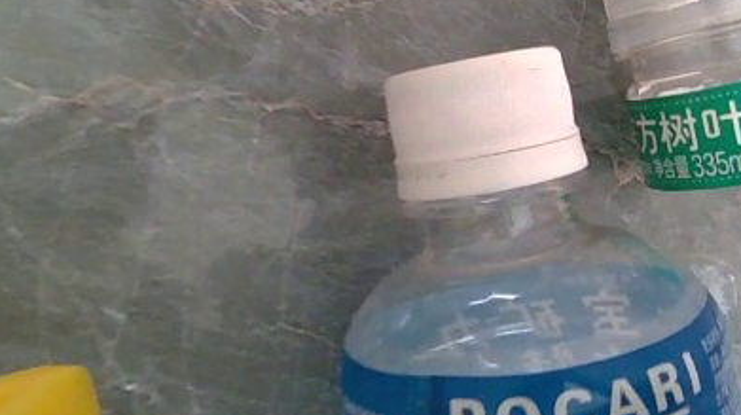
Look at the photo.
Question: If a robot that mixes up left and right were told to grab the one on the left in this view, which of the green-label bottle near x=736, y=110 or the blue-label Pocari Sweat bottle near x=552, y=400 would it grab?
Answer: the green-label bottle

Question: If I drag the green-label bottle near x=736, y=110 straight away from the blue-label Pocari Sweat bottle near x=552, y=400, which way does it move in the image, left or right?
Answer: right

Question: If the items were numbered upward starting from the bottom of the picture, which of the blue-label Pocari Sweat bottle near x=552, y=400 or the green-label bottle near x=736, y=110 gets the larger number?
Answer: the green-label bottle

